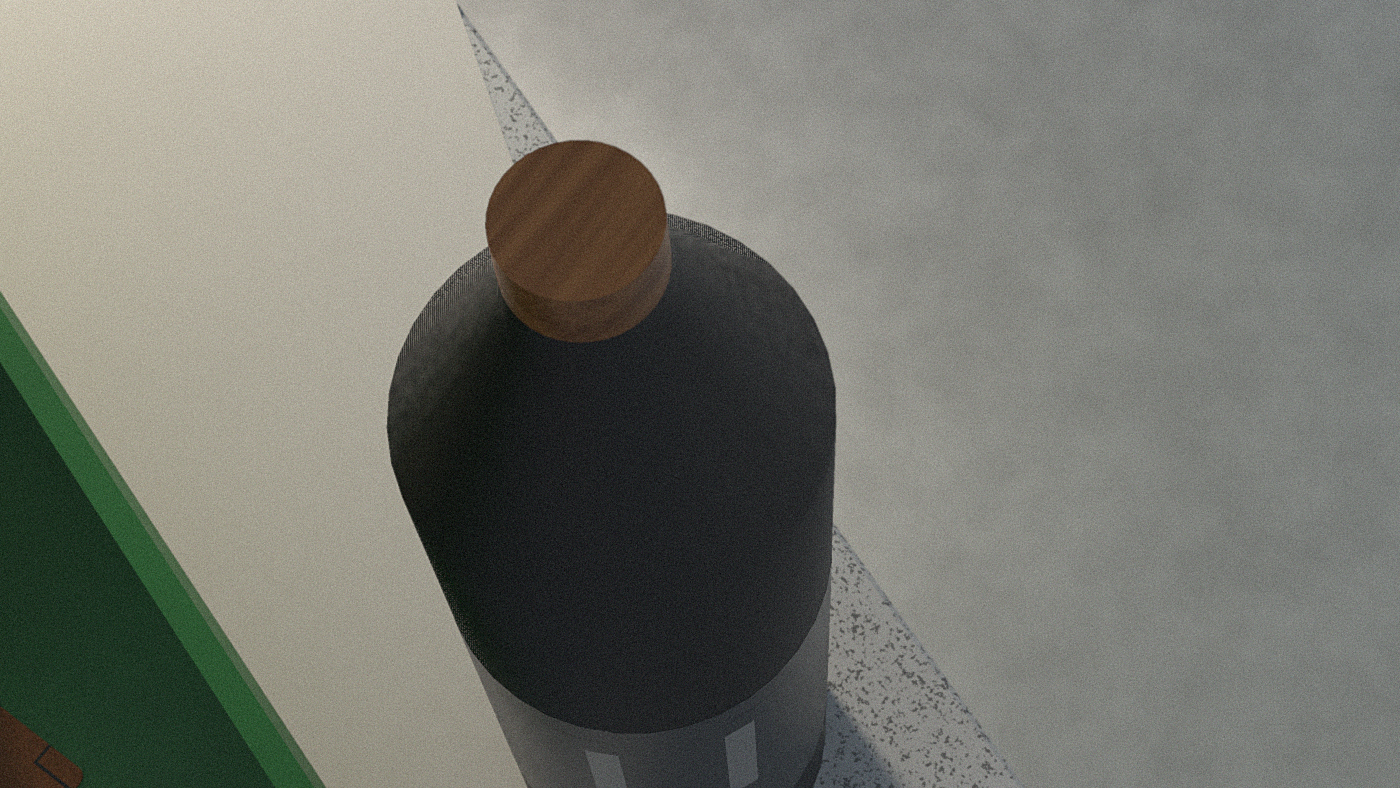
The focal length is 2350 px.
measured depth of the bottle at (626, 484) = 0.4 m
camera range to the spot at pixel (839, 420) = 1.6 m
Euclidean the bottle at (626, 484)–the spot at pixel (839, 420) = 1.2 m
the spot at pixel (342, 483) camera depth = 0.7 m
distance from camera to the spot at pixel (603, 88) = 1.8 m
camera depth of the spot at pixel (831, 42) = 1.8 m
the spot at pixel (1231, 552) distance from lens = 1.6 m
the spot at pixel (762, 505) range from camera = 0.4 m
